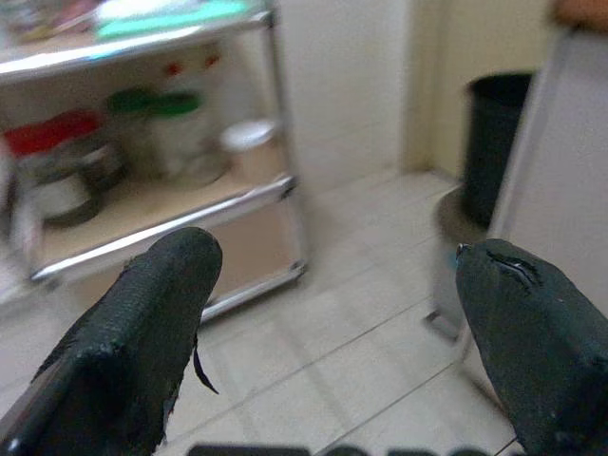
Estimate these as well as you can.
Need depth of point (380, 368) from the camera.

91.8 centimetres.

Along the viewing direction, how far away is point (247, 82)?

90.0 centimetres.

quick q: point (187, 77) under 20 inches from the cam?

No.

